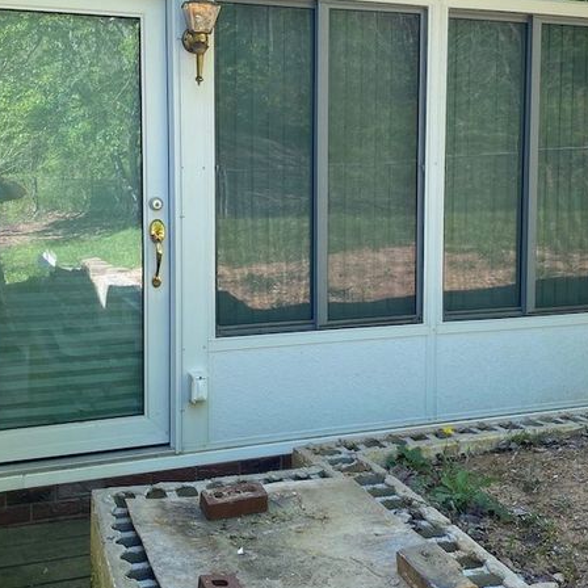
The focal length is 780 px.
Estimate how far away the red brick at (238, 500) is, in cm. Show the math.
Edge pixels: (199, 506), (268, 494)
Real span ≈ 21.8 cm
Span in pixels = √((268 - 199)² + (506 - 494)²) = 70 px
Depth = focal length × real span / span in pixels = 780 × 21.8 / 70 = 242.9 cm
